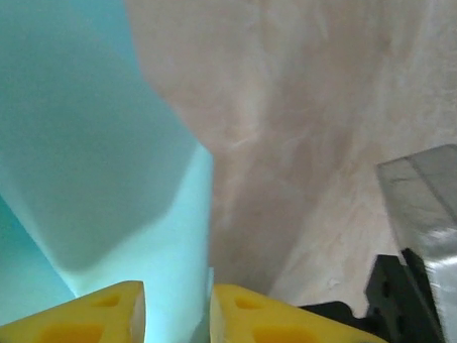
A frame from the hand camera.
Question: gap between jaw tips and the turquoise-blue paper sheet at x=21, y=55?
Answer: 6.9 centimeters

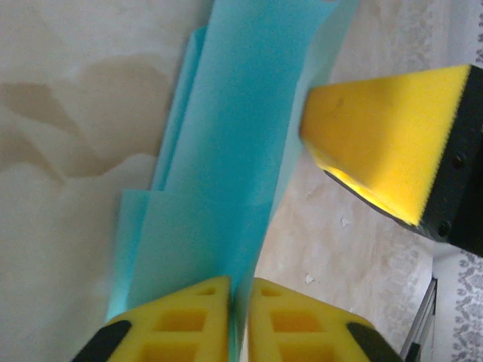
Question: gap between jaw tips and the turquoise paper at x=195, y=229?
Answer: 2.5 centimeters

